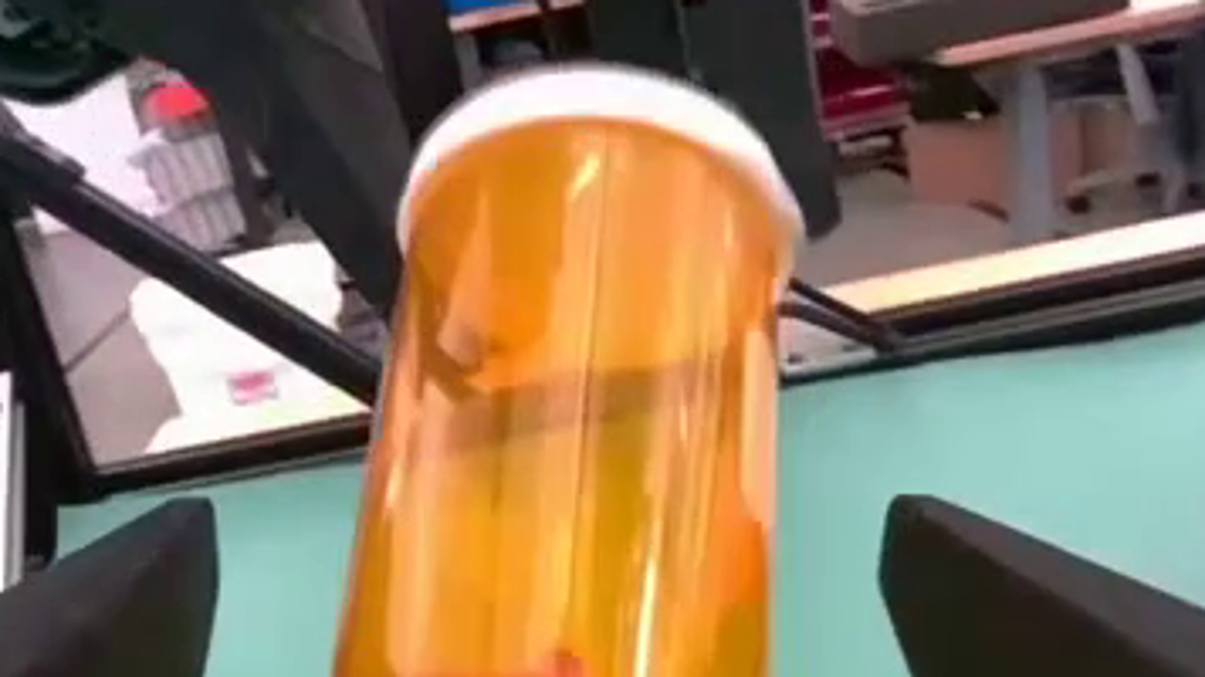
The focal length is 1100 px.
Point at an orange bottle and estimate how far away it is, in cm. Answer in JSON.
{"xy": [553, 631], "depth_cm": 9.3}
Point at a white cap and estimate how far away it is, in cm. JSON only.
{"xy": [583, 89], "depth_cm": 11.5}
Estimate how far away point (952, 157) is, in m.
3.25
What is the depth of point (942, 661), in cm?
9.5
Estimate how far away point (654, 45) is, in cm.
15.1
